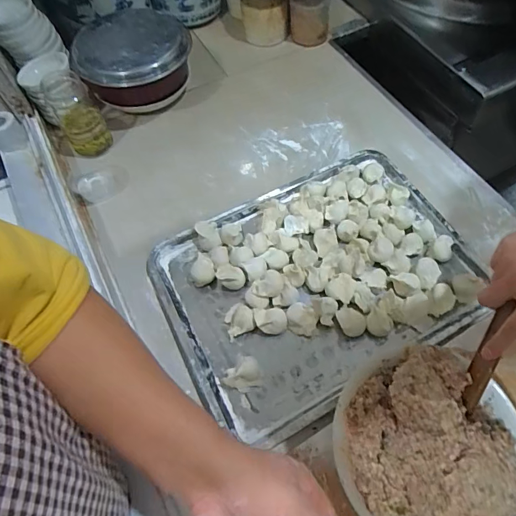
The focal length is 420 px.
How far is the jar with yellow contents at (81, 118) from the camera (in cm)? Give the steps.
Edge pixels: (55, 71), (99, 155)
True span ≈ 15.8 cm
Span in the image = √((99 − 55)² + (155 − 71)²) = 95 px
Depth = focal length × true span / span in the image = 420 × 15.8 / 95 = 69.9 cm
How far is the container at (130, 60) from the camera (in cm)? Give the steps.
Edge pixels: (69, 51), (190, 51)
True span ≈ 21.9 cm
Span in the image = 190 − 69 = 121 px
Depth = focal length × true span / span in the image = 420 × 21.9 / 121 = 76.0 cm
